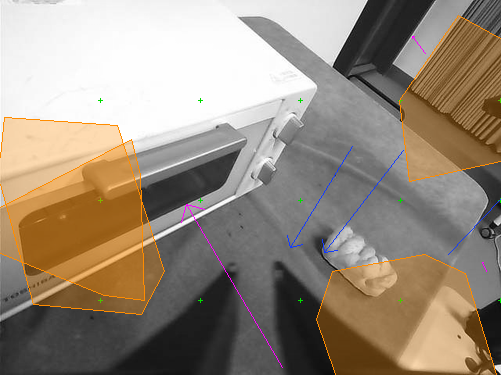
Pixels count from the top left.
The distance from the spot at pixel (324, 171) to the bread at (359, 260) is 0.224 metres.
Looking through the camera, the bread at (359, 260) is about 0.481 metres away.
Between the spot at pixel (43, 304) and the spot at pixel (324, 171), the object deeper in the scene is the spot at pixel (324, 171).
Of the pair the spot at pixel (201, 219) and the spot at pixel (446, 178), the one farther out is the spot at pixel (446, 178).
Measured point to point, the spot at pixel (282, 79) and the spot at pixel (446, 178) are 0.604 metres apart.
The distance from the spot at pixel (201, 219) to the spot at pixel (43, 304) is 0.201 metres.
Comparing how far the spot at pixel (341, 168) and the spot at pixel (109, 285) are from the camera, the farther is the spot at pixel (341, 168).
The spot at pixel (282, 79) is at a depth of 0.387 metres.
